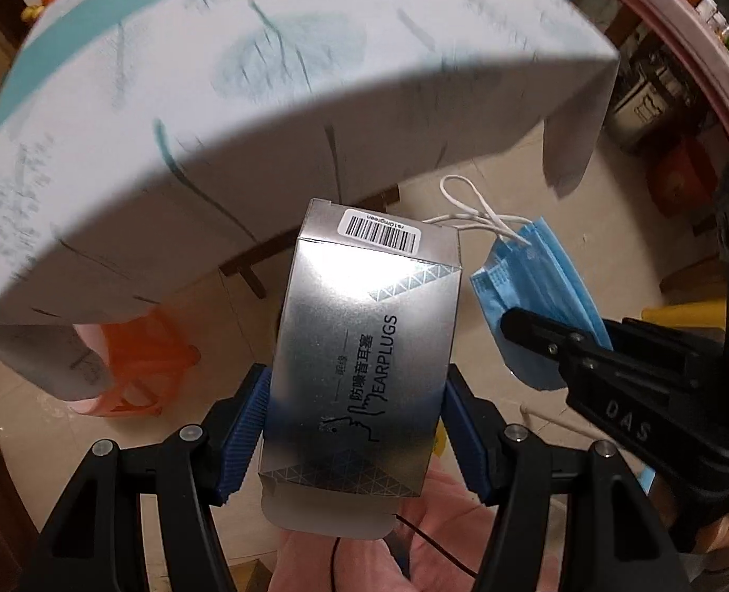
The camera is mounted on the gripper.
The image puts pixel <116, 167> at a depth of 5.2 inches.
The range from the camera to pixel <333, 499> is 4.1 inches.
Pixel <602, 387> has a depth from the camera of 3.7 inches.
